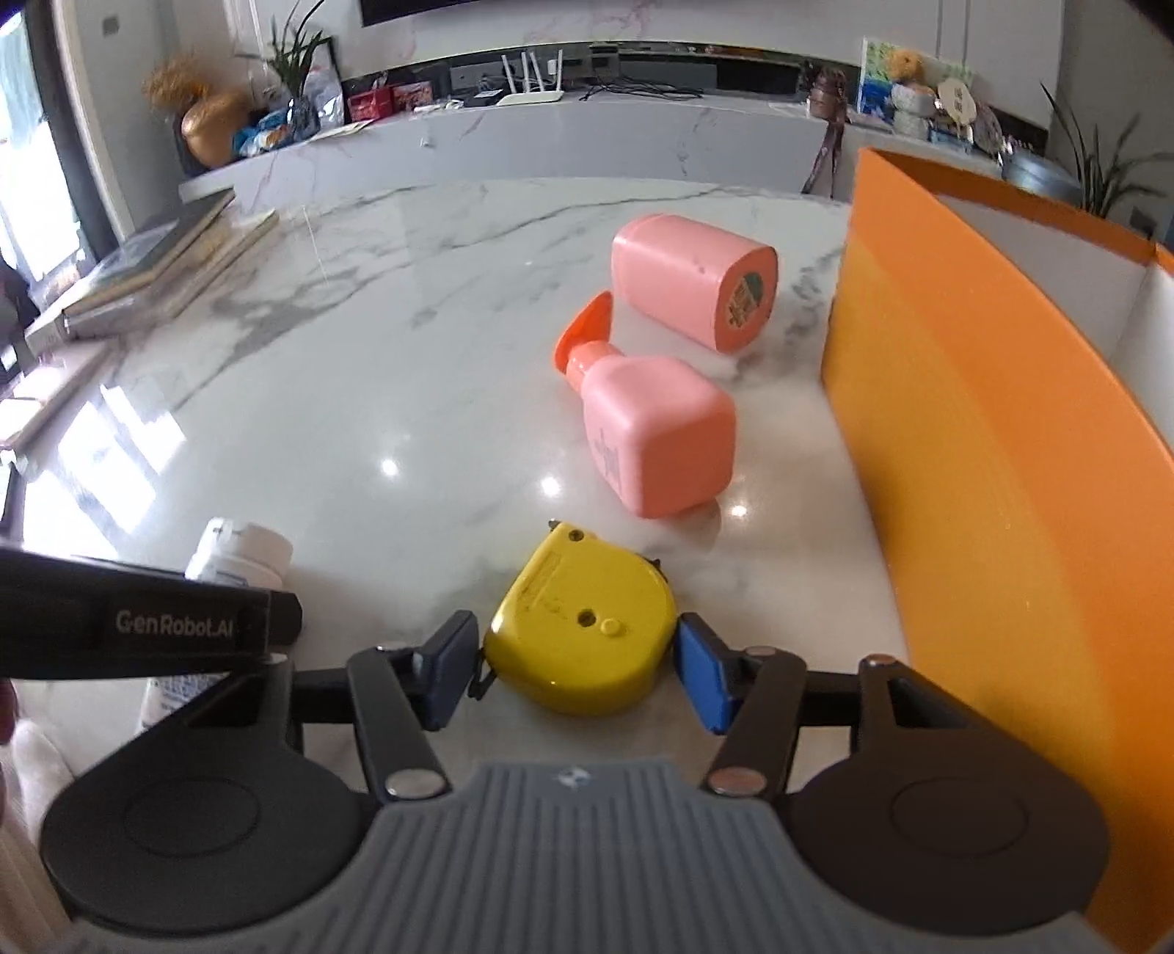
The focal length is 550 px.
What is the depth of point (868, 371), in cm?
18.9
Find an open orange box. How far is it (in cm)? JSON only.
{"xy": [954, 441], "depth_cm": 13.1}
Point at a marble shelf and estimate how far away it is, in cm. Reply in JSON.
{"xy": [514, 140], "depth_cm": 146.6}
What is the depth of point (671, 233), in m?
0.250
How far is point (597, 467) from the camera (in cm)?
22.2
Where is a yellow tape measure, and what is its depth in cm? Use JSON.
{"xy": [588, 632], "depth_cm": 13.5}
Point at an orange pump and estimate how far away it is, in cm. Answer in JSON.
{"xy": [654, 434], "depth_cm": 17.4}
